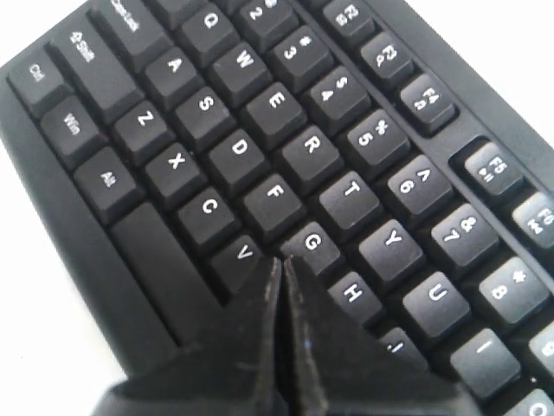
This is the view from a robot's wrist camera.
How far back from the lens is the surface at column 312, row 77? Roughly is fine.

around 141 mm

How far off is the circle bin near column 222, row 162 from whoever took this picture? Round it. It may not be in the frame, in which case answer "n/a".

n/a

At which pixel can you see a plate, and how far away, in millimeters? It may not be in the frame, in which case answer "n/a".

n/a

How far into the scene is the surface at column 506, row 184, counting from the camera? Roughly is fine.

around 126 mm

